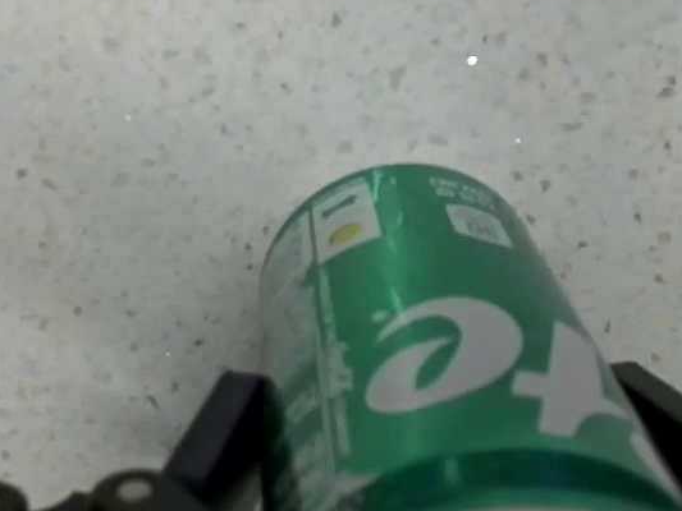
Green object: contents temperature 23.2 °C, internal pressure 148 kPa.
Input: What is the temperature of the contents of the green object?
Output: The contents are at 23.2 °C.
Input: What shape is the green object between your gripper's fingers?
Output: A cylinder
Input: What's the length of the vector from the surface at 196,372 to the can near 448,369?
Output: 9.5 centimeters
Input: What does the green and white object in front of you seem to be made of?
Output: It seems to be made of thin, shiny metal.
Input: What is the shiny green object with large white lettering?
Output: It is a drink can.
